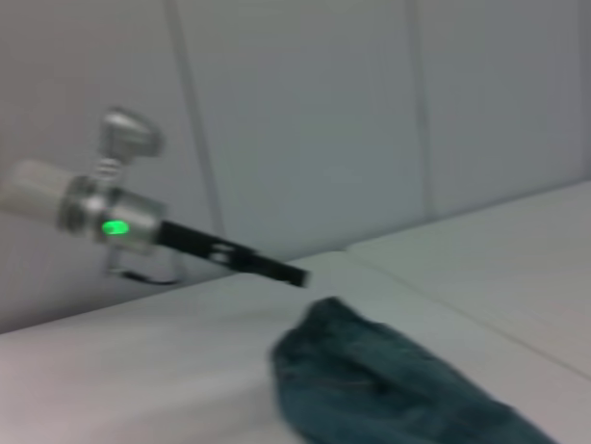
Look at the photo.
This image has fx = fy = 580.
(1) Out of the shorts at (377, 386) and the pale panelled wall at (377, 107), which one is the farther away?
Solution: The pale panelled wall.
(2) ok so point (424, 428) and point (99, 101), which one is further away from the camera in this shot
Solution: Point (99, 101).
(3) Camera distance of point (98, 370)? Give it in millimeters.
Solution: About 650 millimetres.
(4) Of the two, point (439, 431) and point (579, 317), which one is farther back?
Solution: Point (579, 317).
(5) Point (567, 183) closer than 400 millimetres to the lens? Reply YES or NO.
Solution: NO.
